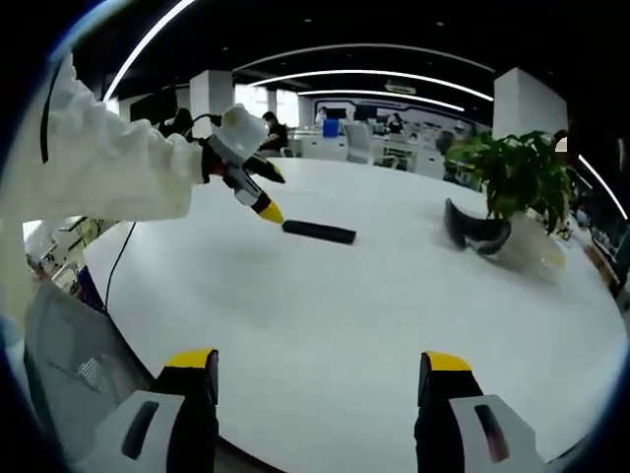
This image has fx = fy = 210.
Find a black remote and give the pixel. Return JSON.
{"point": [317, 232]}
